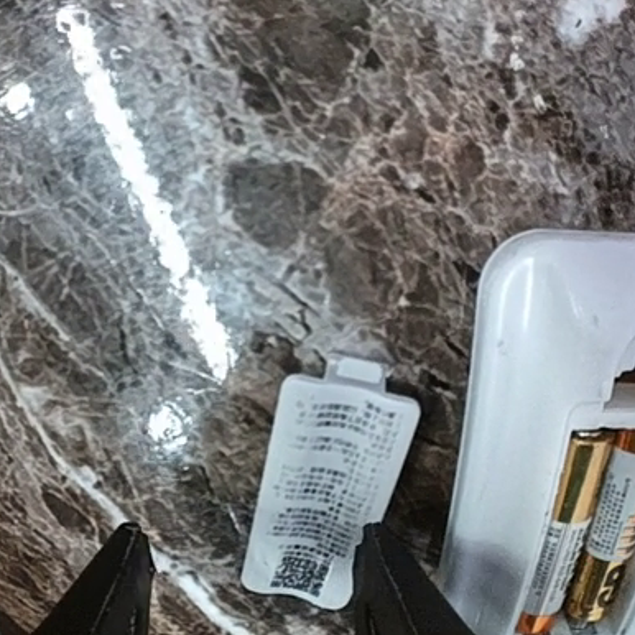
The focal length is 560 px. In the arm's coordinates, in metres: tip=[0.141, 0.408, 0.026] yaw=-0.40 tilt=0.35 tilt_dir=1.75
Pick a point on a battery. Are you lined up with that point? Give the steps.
Battery: at (627, 489)
Spot straight below the gripper: (266, 515)
Offset right in the picture ≈ 0.062 m
Offset up in the picture ≈ 0.018 m
Picture right, in the arm's axes = (cos(yaw), sin(yaw)) = (cos(-0.40), sin(-0.40)) = (0.921, -0.389)
Picture up, in the arm's axes = (-sin(yaw), cos(yaw)) = (0.389, 0.921)
Move = offset right × picture right + offset up × picture up = 0.062 × (0.921, -0.389) + 0.018 × (0.389, 0.921) = (0.064, -0.008) m
Goal = tip + move = (0.141, 0.408) + (0.064, -0.008) = (0.205, 0.400) m
Length of the move = √(0.064² + (-0.008)²) = 0.064 m
Lined up (within 0.02 m)? 0.064 ≥ 0.02, so no
